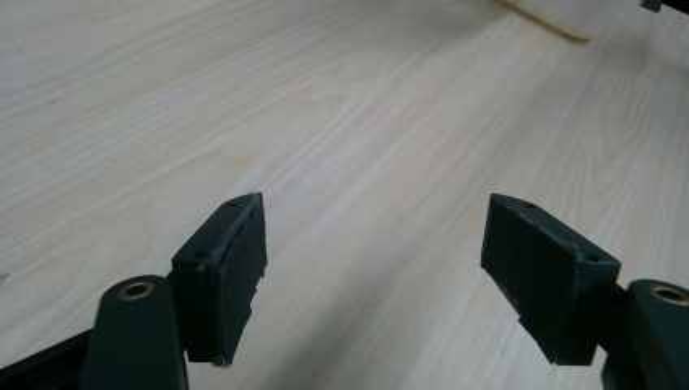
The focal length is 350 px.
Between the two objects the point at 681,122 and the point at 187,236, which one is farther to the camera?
the point at 681,122

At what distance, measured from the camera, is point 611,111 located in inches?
11.05

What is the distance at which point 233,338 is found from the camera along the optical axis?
0.246ft

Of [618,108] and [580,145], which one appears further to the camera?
[618,108]

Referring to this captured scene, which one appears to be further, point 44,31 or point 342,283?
point 44,31

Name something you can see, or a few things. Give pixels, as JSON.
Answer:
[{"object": "pale container", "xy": [559, 13]}]

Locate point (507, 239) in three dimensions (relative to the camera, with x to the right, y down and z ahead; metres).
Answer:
(0.043, 0.012, 0.092)

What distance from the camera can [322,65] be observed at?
0.25 meters

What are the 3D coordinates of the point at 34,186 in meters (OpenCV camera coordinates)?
(-0.145, -0.004, 0.164)

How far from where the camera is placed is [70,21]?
0.771 feet

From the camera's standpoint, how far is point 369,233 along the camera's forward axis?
0.588ft

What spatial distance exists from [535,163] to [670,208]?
0.09m

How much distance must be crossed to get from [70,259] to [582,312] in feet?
0.59

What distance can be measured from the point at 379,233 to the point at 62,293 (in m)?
0.14

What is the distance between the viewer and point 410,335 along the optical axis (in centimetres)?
15.3

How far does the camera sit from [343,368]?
14.1 cm

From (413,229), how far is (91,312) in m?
0.15

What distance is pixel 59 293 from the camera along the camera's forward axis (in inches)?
5.50
